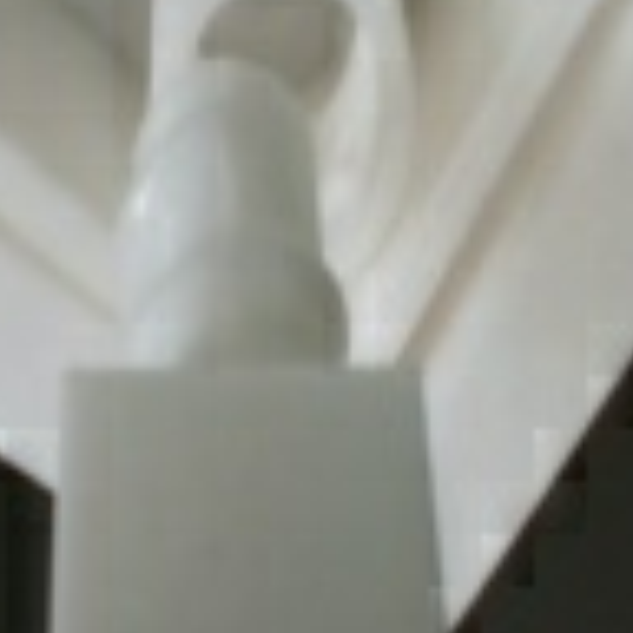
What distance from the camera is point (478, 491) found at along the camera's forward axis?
0.503 feet

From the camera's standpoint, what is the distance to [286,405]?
3.17 inches

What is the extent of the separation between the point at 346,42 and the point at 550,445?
0.140 ft

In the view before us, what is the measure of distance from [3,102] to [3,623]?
84mm

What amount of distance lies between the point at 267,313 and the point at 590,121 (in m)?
0.059

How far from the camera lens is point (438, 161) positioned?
0.139m

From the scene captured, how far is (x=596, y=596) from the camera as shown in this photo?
0.673ft

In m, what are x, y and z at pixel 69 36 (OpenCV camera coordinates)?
(-0.034, -0.022, 0.143)

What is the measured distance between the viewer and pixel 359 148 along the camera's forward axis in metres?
0.134

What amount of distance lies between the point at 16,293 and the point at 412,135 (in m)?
0.052

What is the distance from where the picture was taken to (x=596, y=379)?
0.485 ft

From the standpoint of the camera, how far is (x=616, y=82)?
0.431ft

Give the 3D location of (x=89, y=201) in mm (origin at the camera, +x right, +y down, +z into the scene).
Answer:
(-29, -9, 133)

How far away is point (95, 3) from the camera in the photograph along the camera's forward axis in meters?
0.146

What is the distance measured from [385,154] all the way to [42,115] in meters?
0.044

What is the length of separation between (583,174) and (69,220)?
0.212 feet

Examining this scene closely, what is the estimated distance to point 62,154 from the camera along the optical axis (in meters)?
0.133

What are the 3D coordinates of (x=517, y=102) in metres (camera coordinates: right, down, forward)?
(0.024, -0.015, 0.133)
